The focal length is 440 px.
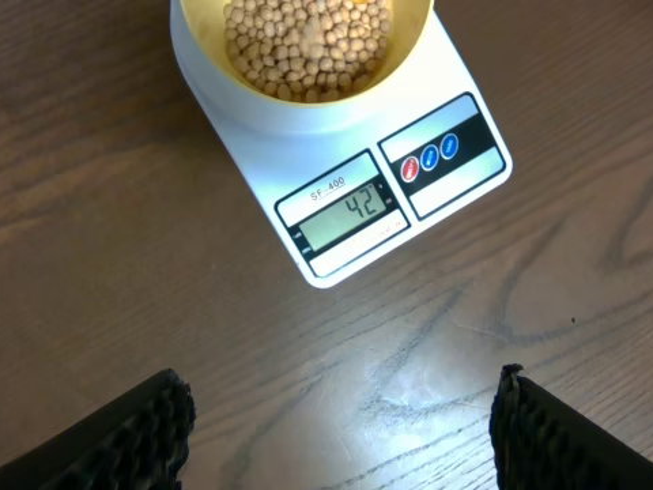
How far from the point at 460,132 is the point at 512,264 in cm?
9.6

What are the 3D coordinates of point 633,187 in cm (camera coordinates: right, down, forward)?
(21.3, -4.0, 29.5)

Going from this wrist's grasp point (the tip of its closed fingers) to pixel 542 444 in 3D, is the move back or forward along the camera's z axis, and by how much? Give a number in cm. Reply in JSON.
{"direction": "back", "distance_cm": 1.9}

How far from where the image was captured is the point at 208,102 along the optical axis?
252 mm

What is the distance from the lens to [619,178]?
0.294 meters

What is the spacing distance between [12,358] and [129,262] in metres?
0.094

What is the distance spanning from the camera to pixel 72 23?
0.925 ft

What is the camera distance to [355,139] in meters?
0.265

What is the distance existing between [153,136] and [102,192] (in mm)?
47

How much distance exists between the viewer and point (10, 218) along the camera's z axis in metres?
0.281

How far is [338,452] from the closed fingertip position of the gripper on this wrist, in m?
0.220

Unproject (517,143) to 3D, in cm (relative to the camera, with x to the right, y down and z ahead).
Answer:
(12.9, -6.8, 29.2)

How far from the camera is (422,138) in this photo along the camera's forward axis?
0.269 meters

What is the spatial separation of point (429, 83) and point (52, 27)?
0.778 feet

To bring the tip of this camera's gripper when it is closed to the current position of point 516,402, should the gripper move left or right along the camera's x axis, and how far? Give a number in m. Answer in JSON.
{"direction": "right", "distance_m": 0.035}

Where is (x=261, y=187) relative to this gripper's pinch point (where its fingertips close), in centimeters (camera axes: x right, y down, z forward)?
(-4.1, -6.8, 16.9)

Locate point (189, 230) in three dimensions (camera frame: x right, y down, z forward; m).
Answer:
(-0.087, -0.009, 0.285)

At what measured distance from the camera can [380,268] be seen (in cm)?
29.0

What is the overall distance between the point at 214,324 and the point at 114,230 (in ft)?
0.282

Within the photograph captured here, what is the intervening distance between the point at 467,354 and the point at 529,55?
0.207m

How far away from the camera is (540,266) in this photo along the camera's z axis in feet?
0.962

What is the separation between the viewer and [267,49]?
23.3 centimetres
